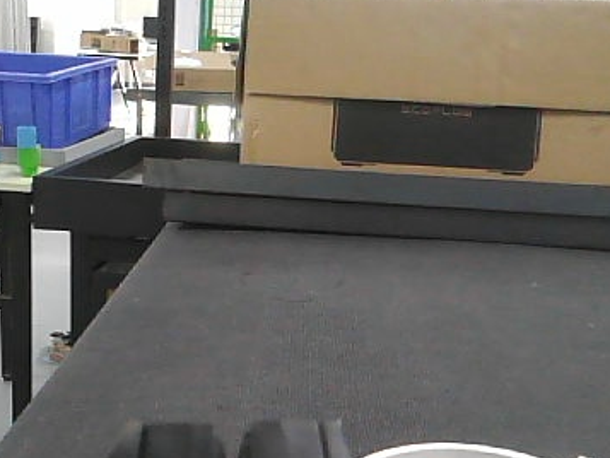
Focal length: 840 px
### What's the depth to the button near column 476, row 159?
No button visible.

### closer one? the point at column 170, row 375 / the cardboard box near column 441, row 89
The point at column 170, row 375.

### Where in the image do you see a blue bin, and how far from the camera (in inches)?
column 11, row 96, 71.0in

